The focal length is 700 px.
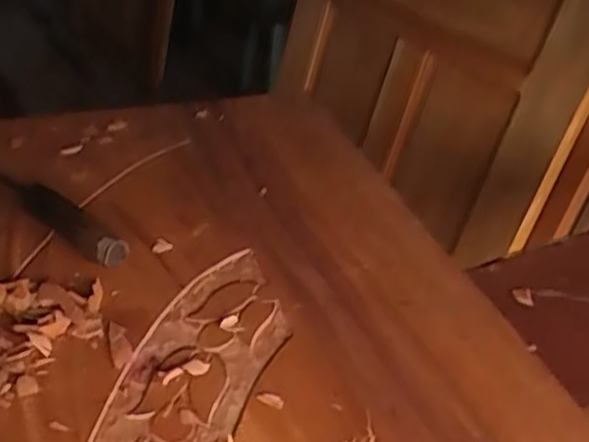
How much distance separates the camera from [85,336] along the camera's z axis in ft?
1.802

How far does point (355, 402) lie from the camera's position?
531mm

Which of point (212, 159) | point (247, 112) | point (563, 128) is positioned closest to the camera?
point (212, 159)

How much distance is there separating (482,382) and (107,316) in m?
0.311

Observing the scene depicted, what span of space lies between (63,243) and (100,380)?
164mm

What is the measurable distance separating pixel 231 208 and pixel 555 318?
336 millimetres

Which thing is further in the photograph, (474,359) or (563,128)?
(563,128)

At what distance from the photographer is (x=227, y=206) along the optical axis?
0.737 metres

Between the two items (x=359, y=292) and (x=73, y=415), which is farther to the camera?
(x=359, y=292)

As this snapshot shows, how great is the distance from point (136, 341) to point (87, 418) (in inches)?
2.99

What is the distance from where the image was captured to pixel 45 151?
2.493ft

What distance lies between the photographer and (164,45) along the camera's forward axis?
7.533ft

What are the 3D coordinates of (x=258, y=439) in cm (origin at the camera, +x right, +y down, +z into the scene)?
(-2.6, 15.7, 49.8)

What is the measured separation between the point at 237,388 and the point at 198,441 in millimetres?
53

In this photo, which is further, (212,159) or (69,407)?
(212,159)

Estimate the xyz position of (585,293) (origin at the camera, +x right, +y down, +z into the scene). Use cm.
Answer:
(28.3, 7.1, 69.5)

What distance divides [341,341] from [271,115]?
1.202ft

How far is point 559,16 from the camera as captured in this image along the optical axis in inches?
47.74

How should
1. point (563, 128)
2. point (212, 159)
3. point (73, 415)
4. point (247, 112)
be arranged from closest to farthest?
point (73, 415), point (212, 159), point (247, 112), point (563, 128)

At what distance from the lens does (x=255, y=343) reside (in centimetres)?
56.8

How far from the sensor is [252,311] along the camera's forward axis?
0.599 metres

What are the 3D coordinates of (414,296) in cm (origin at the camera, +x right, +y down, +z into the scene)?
(10.8, 6.8, 63.7)

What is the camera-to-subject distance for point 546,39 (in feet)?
3.925
